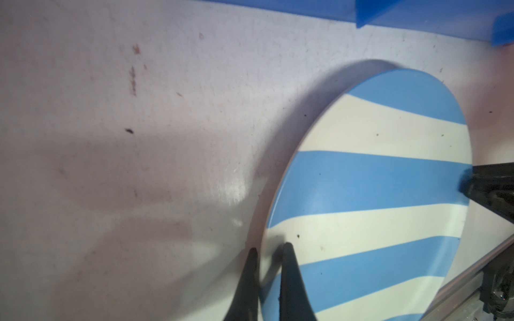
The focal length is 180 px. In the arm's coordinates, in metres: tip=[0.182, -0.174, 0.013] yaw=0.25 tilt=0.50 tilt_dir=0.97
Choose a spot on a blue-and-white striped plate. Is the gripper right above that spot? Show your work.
Blue-and-white striped plate: pixel (368, 211)
Going straight down, the gripper lands at: (256, 261)
Error right in the picture: about 0.076 m
Error up in the picture: about 0.015 m
Picture right, in the arm's axes = (cos(yaw), sin(yaw)) = (cos(0.25), sin(0.25)) = (0.969, 0.247)
Picture up, in the arm's axes = (-sin(yaw), cos(yaw)) = (-0.247, 0.969)
Move = error right * picture right + error up * picture up = 0.076 * (0.969, 0.247) + 0.015 * (-0.247, 0.969) = (0.070, 0.033) m
New position = tip + move = (0.182, -0.174) + (0.070, 0.033) = (0.252, -0.141) m
Distance to move = sqrt(0.070^2 + 0.033^2) = 0.077 m
Lined up (within 0.02 m)? 0.077 >= 0.02, so no
